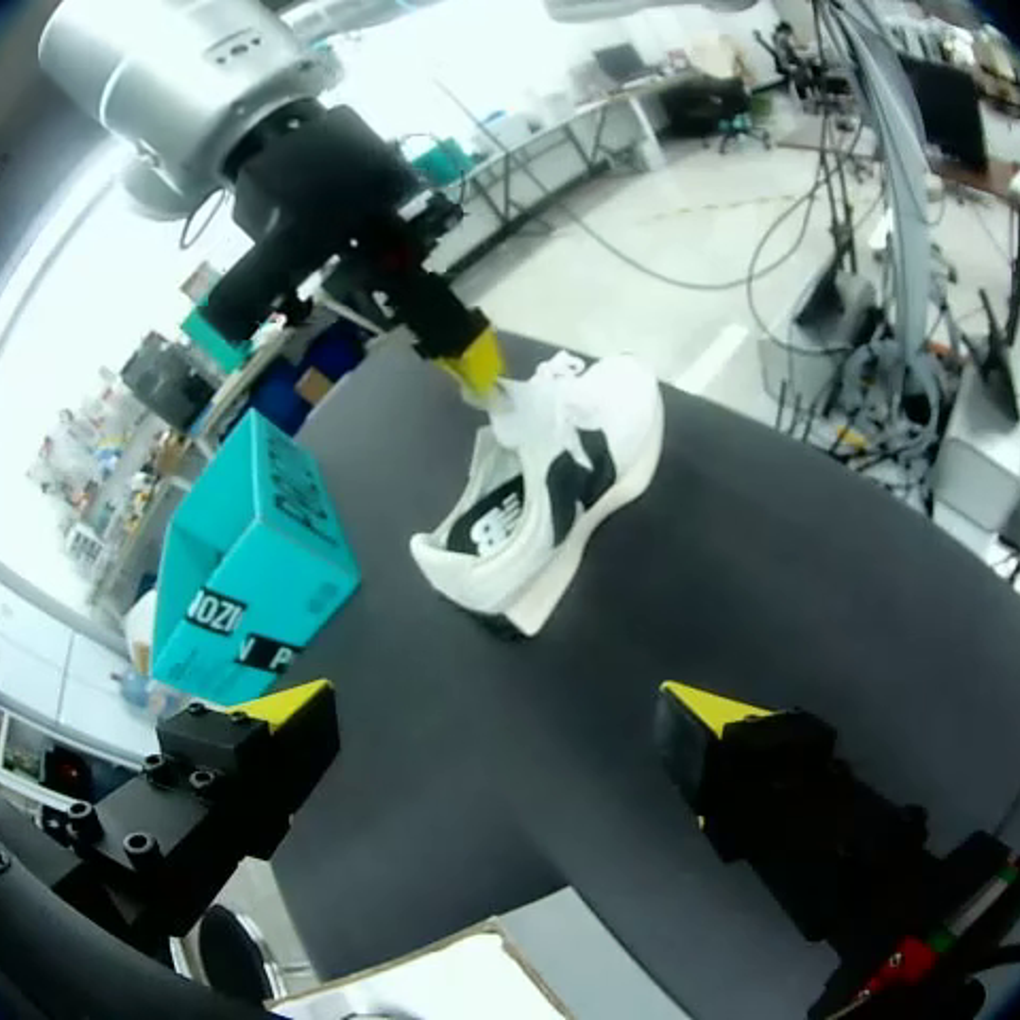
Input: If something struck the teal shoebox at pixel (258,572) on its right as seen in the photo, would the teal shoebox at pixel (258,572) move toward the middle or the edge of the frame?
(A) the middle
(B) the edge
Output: (B)
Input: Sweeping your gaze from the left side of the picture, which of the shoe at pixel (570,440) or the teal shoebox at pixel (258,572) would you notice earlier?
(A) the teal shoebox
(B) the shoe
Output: (A)
